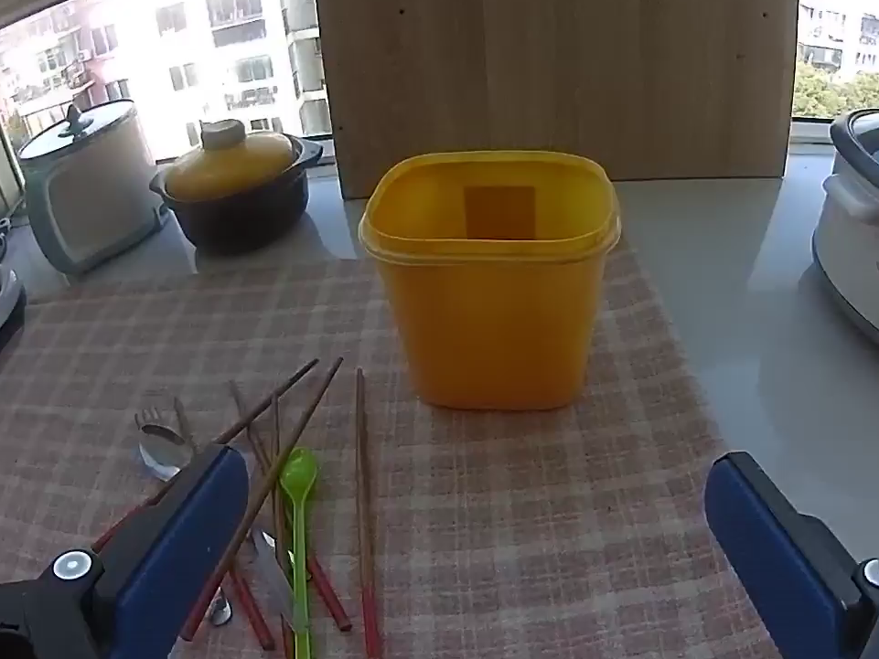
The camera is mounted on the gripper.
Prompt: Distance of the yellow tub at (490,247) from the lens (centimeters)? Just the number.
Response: 28.0

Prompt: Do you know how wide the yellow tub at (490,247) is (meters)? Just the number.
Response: 0.119

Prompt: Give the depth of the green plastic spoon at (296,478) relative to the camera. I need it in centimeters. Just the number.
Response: 32.0

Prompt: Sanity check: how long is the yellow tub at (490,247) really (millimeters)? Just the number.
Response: 171

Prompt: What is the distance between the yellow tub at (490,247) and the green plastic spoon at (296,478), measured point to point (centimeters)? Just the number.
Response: 18.5

